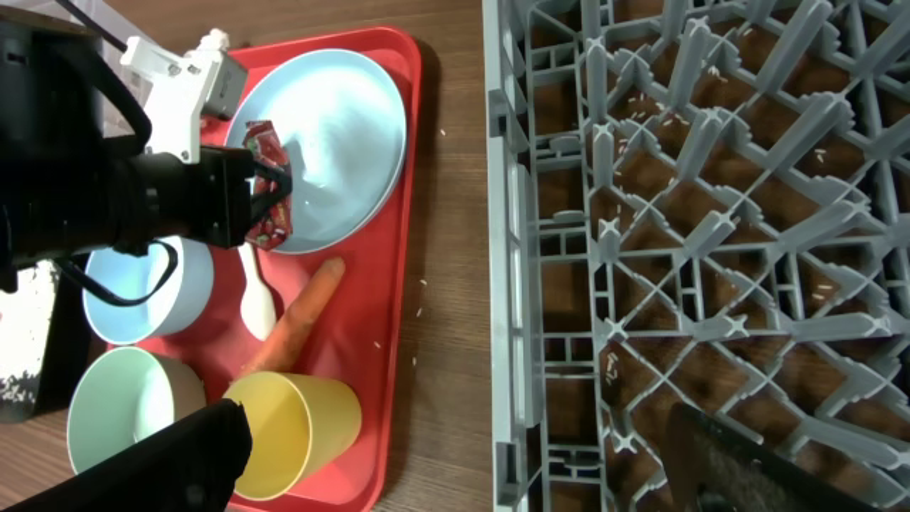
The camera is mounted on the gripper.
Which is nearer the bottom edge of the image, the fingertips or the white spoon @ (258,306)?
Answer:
the fingertips
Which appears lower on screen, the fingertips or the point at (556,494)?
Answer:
the point at (556,494)
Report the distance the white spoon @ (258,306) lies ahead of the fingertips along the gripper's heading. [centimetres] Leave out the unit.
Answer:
26
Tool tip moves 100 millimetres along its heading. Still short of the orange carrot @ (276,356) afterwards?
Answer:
yes
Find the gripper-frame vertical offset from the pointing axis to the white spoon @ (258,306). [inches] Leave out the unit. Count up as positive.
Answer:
-5
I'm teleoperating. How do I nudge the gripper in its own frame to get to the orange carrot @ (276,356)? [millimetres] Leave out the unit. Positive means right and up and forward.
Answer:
(-137, -150, 221)
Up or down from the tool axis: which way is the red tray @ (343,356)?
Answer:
down
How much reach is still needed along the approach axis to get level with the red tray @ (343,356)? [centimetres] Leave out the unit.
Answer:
23
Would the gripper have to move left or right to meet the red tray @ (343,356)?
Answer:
left
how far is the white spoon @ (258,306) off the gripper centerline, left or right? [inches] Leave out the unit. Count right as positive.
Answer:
-7
